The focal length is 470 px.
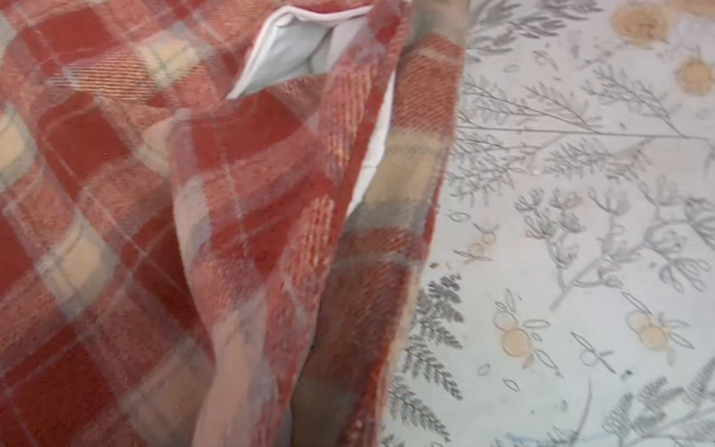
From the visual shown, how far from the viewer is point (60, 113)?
0.819 feet

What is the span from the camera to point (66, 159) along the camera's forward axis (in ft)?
0.79

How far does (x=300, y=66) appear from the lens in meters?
0.26

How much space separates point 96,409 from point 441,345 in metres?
0.17

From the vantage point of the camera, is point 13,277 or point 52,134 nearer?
point 13,277

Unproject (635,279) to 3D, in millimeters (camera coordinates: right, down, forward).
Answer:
(124, 23, 254)

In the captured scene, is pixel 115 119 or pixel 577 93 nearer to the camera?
pixel 115 119

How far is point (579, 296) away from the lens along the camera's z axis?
0.25 metres

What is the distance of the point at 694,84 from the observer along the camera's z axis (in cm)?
28.8

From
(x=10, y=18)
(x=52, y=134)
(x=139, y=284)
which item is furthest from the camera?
(x=10, y=18)

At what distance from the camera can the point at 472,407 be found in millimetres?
232

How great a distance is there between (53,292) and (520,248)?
240 millimetres

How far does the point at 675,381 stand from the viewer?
24.2cm

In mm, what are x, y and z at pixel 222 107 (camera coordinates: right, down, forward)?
(-75, -59, 246)

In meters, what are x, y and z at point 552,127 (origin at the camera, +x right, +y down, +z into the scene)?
(0.098, -0.048, 0.277)

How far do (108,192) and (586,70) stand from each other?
0.27m

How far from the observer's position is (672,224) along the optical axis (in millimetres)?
264

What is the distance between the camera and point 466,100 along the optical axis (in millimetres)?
279

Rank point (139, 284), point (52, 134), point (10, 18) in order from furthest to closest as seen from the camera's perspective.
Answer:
point (10, 18) > point (52, 134) > point (139, 284)

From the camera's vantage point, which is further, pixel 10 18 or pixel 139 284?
pixel 10 18

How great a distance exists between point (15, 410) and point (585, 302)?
278mm

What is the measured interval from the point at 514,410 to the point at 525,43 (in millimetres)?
185
